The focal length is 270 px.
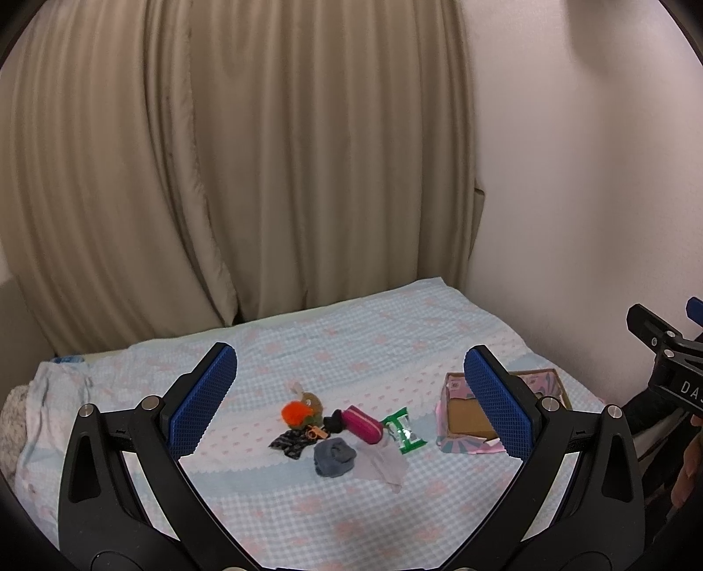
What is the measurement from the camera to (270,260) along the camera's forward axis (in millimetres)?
896

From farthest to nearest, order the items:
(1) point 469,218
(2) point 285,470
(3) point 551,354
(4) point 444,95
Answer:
(1) point 469,218
(4) point 444,95
(3) point 551,354
(2) point 285,470

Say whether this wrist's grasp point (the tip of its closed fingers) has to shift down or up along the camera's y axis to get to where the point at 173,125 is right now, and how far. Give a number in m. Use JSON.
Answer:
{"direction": "up", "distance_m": 0.458}

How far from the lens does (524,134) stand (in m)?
0.732

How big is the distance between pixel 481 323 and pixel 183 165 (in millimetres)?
1101

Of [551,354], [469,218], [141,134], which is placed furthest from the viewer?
[469,218]

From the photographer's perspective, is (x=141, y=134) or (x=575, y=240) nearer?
(x=141, y=134)

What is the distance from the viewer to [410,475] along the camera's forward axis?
1.457 ft

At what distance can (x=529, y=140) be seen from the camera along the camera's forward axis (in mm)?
724

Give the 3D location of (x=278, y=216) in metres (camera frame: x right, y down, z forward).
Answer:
(-0.239, -0.177, 0.861)

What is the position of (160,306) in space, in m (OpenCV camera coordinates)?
(-0.696, 0.133, 0.803)

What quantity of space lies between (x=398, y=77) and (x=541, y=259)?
842mm

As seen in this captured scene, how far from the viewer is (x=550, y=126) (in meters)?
0.623

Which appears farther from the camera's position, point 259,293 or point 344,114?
point 259,293

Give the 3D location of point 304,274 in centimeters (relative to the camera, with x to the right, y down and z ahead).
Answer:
(-18.6, 1.7, 105.8)

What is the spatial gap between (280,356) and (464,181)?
97.9 centimetres

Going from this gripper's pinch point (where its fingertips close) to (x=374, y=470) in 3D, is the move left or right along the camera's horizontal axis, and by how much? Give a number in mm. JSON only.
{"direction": "right", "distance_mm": 49}

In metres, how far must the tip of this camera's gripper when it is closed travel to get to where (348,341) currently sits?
0.732

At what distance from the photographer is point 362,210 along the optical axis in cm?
98.4

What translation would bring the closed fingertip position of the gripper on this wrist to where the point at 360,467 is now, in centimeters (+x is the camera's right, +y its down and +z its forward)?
(2.0, 39.1, 34.4)

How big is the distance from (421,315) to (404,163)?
0.566 metres

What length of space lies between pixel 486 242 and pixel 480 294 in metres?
0.244

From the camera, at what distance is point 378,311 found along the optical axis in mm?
928

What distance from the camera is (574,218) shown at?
2.110 feet

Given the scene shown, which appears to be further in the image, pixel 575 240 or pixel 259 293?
pixel 259 293

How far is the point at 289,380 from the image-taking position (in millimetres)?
709

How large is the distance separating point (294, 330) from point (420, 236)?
675 mm
